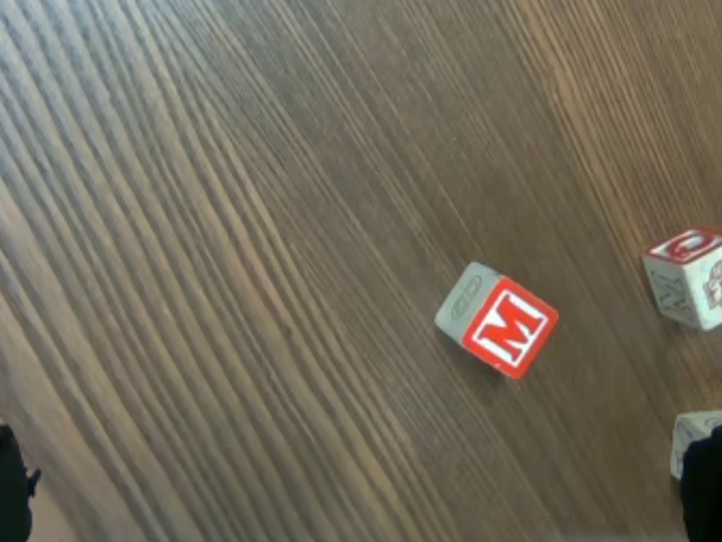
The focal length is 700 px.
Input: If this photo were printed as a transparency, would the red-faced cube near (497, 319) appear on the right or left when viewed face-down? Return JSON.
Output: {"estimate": "left"}
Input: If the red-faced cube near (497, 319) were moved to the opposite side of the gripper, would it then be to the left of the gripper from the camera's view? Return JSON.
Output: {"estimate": "yes"}
